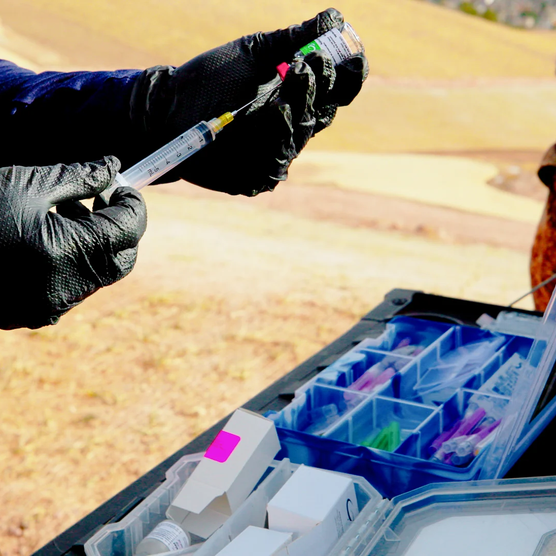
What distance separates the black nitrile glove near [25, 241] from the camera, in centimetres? About 76.4 cm from the camera.
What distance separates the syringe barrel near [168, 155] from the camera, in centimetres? About 93.2 cm from the camera.
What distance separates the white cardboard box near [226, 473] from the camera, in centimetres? About 80.7 cm from the camera.
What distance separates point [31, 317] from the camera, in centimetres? About 78.6 cm from the camera.
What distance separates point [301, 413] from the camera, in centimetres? About 93.1 cm from the camera.
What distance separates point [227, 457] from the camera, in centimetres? About 81.5 cm from the camera.
